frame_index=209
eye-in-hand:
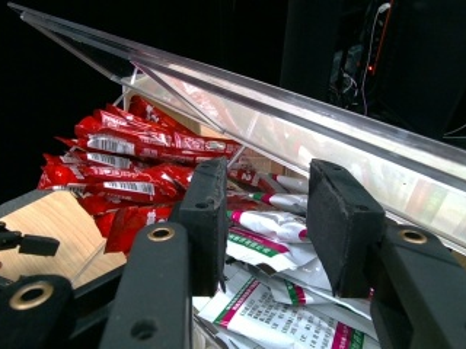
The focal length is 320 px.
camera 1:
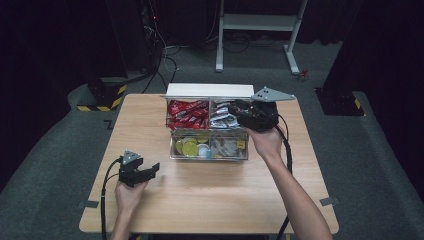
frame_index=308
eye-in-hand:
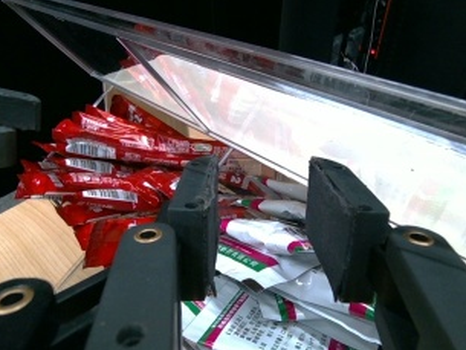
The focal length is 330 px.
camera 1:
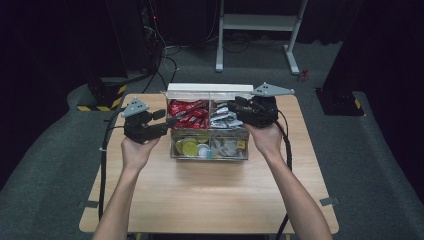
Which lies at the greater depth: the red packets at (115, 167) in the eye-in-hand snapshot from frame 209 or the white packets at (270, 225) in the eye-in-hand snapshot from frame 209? The red packets
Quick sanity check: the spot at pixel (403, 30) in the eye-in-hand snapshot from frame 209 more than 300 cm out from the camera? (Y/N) N
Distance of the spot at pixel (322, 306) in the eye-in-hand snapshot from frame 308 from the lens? About 15 cm
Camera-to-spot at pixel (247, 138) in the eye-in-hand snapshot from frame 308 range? About 19 cm
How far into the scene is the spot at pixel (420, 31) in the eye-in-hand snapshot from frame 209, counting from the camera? About 148 cm
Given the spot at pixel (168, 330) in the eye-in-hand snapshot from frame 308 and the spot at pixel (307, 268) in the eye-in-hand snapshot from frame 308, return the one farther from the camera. The spot at pixel (307, 268) in the eye-in-hand snapshot from frame 308
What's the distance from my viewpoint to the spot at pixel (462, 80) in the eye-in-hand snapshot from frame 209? About 127 cm
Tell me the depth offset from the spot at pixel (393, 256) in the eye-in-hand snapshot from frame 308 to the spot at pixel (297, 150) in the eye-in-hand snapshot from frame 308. About 11 cm
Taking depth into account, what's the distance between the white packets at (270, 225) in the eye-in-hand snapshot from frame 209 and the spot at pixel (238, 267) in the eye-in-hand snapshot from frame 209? About 4 cm
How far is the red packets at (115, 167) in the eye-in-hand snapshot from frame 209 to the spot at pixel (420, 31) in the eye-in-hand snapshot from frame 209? About 173 cm
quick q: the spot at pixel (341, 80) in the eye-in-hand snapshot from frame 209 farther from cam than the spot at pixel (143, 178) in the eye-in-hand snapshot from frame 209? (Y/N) Y
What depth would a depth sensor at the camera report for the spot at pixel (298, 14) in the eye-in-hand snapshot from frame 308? About 132 cm
